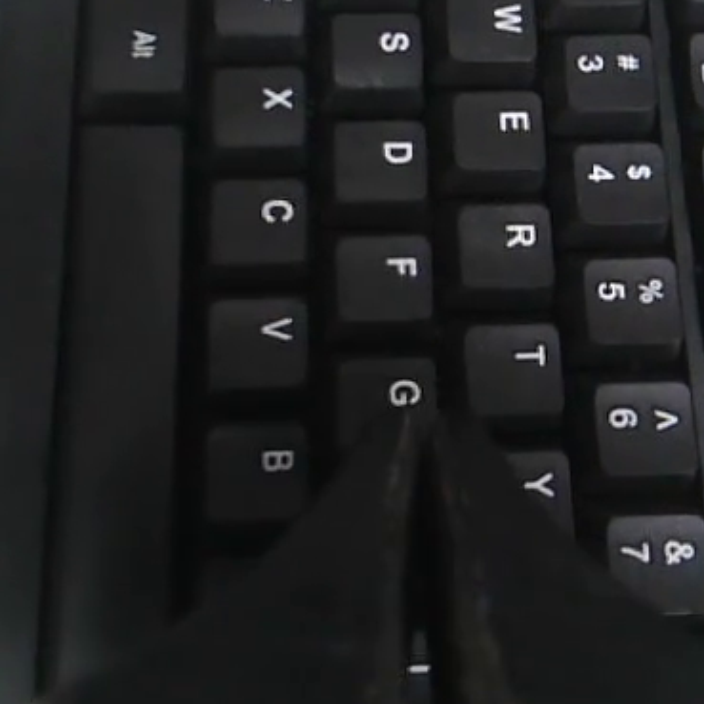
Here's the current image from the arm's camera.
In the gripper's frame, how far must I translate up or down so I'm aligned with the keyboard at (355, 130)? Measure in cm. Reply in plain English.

The up/down offset of the keyboard at (355, 130) from the tool axis, in the tool frame, is 4.1 cm up.

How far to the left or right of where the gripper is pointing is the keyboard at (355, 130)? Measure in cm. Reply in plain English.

The off-center distance of the keyboard from the gripper centerline is 1.0 cm left.

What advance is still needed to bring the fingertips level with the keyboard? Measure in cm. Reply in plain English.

The forward offset of the keyboard from the gripper's fingertips along the gripper's axis is 4.7 cm.

